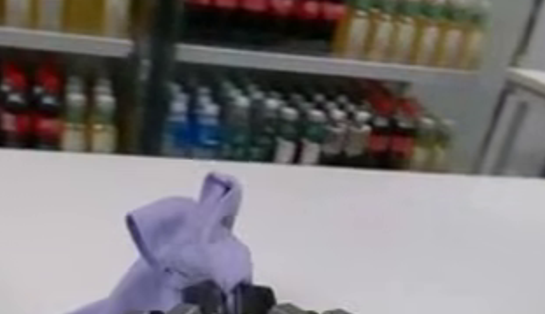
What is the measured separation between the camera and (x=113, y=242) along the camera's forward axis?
0.437 metres

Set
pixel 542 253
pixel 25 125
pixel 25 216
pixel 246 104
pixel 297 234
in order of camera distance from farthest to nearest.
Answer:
pixel 246 104 > pixel 25 125 > pixel 542 253 > pixel 297 234 > pixel 25 216

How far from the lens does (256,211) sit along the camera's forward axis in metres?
0.536

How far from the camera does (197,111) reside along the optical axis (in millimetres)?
1471

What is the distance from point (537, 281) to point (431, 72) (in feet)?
3.764

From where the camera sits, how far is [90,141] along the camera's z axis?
1.359 m

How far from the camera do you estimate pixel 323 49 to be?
153.4 cm

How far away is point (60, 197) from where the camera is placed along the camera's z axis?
0.473m

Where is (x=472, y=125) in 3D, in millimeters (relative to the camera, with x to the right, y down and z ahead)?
(570, -91, 1763)

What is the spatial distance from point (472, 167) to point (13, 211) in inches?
59.16

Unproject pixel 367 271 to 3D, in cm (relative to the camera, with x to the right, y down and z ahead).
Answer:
(7.6, 9.3, 48.9)

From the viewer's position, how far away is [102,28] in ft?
4.196

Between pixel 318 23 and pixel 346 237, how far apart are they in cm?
104.8

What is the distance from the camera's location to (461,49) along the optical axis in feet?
5.463

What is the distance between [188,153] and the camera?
145.6cm

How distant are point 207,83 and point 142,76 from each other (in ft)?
1.182

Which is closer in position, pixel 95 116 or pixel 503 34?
pixel 95 116

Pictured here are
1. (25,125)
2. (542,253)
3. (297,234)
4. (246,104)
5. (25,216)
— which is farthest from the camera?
(246,104)

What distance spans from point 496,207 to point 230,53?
0.836 m

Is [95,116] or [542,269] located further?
[95,116]

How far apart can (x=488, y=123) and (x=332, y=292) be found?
1396 mm

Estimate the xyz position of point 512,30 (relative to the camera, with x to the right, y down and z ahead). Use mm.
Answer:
(627, -334, 1622)

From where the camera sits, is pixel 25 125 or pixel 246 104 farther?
pixel 246 104
